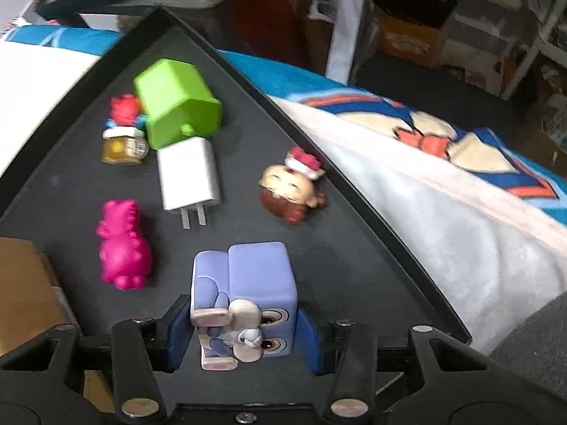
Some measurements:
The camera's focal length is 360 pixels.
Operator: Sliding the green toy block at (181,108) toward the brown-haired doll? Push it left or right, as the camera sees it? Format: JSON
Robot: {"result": "right"}
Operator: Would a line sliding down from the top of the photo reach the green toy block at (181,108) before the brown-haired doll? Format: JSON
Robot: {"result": "yes"}
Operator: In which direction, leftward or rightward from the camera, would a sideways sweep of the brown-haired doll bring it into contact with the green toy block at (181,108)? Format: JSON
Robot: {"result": "leftward"}
